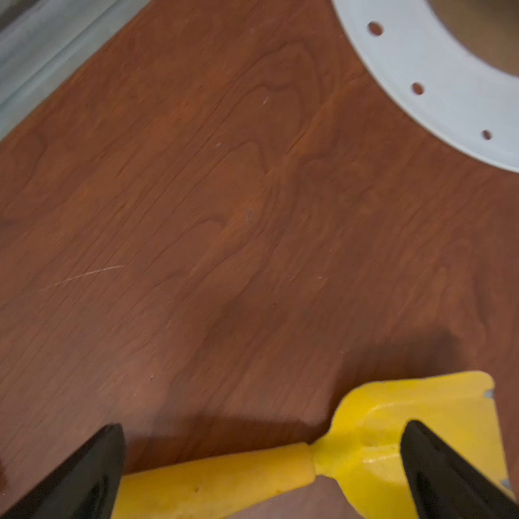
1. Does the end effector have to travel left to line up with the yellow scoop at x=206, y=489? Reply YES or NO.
YES
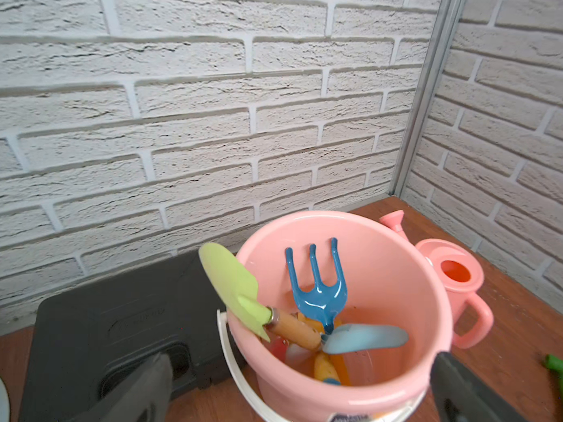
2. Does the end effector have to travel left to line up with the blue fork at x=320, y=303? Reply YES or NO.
NO
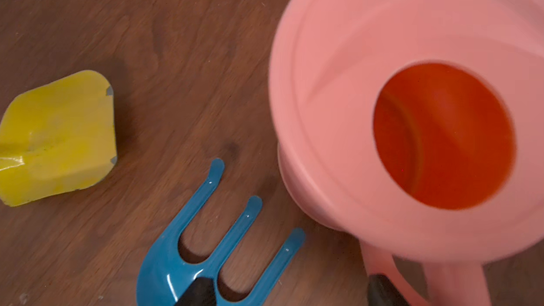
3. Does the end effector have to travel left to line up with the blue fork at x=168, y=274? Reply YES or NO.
YES
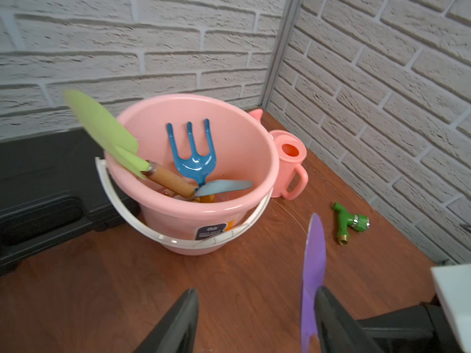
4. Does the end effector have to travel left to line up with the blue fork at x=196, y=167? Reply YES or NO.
YES
